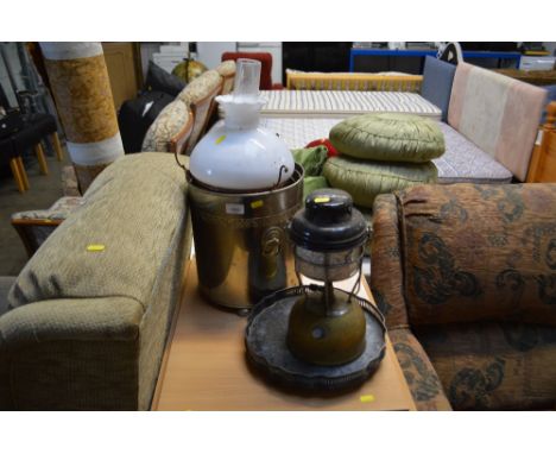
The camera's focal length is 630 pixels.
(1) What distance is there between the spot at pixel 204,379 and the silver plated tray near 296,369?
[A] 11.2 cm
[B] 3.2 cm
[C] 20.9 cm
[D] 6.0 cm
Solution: C
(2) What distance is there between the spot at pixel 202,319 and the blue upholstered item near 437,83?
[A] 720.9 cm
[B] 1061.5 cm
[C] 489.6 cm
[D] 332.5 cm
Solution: D
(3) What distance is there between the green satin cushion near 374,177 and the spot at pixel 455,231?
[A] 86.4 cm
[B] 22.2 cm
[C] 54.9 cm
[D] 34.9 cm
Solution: C
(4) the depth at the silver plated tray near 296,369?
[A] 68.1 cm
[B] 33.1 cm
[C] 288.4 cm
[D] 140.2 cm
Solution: D
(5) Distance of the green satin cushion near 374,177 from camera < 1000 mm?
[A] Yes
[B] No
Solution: B
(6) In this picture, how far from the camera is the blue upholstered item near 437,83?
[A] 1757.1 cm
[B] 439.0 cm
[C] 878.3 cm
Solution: B
